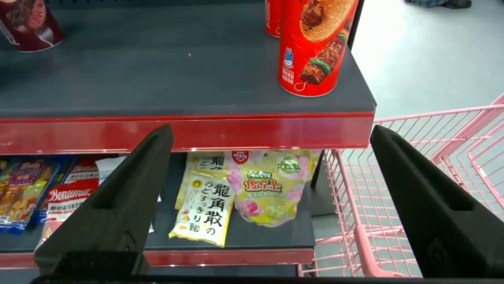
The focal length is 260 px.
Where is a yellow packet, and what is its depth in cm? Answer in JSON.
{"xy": [201, 223], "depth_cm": 59.6}
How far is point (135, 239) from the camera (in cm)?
8.6
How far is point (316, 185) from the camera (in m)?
1.170
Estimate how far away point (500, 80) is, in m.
1.686
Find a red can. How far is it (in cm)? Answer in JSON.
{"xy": [316, 19], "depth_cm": 22.1}
